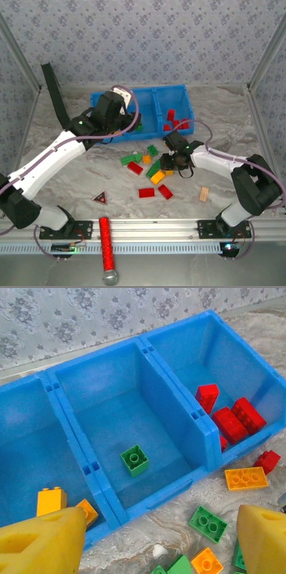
Input: The blue bin at (202, 416) from the small green brick at (134, 459), distance?
Output: ~12.6 cm
Input: The blue bin at (202, 416) nearer to the lens than pixel (276, 487)?
Output: Yep
Input: Where along the depth axis is pixel (221, 561), counting from the camera?
Output: Roughly 32.5 cm.
Input: At what distance from the camera does pixel (167, 500) appear?
Output: Its depth is about 35.2 cm.
Input: Tell me if pixel (221, 386) is farther away than the small green brick at (134, 459).
Output: Yep
Input: What distance is pixel (2, 388) from the camera at?
Output: It's about 33.1 cm away.
Input: Pixel (183, 546) is less than 74 cm from camera, true?
Output: Yep
Input: What distance is pixel (248, 357) from the camera at?
Output: Looks like 37.2 cm.
